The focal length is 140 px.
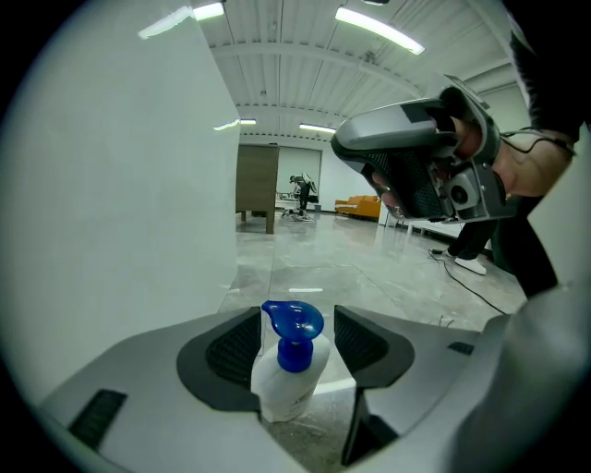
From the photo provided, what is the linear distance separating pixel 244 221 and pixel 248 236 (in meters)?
0.867

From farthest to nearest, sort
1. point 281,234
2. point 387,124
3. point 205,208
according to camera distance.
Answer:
point 281,234
point 205,208
point 387,124

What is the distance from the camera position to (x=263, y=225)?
1617mm

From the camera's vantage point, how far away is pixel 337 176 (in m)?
4.638

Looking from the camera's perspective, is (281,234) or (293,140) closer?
(281,234)

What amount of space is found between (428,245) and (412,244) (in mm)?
331

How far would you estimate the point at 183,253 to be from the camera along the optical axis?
0.632 ft

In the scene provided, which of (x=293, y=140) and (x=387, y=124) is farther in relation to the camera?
(x=293, y=140)

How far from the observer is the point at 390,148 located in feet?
0.243

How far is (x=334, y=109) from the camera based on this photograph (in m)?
2.887

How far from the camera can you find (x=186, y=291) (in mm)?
197

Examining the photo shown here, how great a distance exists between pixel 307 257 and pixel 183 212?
2.071 ft

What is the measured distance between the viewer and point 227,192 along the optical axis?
0.392 m

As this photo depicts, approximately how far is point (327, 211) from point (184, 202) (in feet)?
16.613

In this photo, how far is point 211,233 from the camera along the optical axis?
303 mm

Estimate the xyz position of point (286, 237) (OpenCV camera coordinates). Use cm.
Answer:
(-8.8, 0.0, 113.2)

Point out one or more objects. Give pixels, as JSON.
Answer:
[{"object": "bottle", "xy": [287, 380]}]

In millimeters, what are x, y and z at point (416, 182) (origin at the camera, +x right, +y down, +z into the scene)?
(91, -42, 84)
